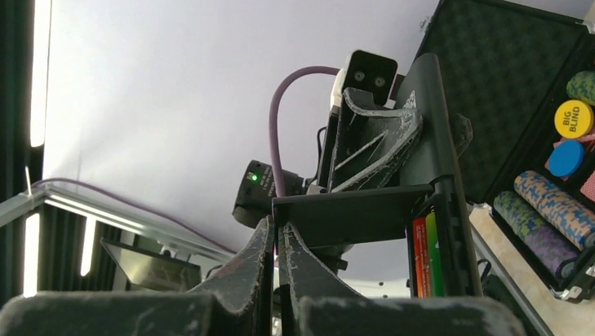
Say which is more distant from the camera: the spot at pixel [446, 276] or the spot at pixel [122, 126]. the spot at pixel [122, 126]
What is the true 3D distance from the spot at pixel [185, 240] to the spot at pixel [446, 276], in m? about 0.795 m
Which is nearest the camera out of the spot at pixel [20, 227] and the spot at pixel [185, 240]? the spot at pixel [185, 240]
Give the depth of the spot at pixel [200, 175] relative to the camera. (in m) about 0.790 m
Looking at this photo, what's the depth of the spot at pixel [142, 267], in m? about 0.770 m
